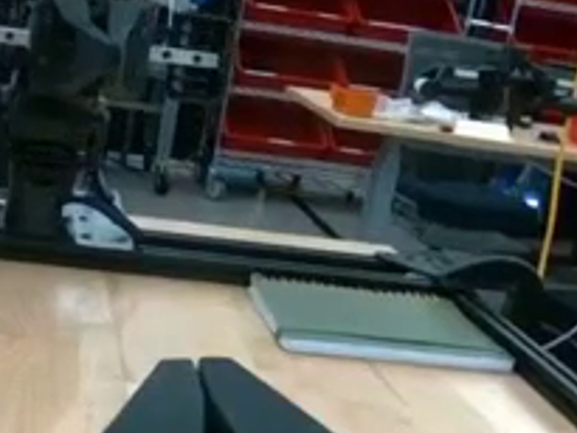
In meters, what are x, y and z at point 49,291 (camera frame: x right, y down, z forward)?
(-0.180, 0.056, 0.667)

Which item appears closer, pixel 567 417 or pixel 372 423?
pixel 372 423

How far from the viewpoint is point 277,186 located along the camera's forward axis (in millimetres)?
4775

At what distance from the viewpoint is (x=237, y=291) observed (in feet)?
2.473

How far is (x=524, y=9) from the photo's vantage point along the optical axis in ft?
14.590

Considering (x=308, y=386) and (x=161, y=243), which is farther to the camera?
(x=161, y=243)

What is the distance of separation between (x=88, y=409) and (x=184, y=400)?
17.06 inches

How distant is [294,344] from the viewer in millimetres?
652

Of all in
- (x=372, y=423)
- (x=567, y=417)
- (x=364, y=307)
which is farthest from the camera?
(x=364, y=307)

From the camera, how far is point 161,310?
0.676 meters

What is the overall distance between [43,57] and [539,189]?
320.8cm

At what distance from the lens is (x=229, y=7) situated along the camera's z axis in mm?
4198

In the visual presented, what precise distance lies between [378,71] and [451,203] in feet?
4.145

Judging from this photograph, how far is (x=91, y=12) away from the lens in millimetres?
558

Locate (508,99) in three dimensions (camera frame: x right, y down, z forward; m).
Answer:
(0.626, -0.343, 2.890)

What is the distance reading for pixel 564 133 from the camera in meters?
2.778

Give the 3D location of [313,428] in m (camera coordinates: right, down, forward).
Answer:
(0.002, 0.020, 0.086)

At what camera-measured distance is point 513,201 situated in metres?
3.469

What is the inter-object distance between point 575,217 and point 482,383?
11.338 feet

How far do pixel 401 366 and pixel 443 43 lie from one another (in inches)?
95.13

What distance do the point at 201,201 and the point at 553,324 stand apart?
169.5cm

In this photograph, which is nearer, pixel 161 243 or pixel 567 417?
pixel 567 417

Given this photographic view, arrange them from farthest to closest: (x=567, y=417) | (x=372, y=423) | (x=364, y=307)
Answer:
(x=364, y=307), (x=567, y=417), (x=372, y=423)
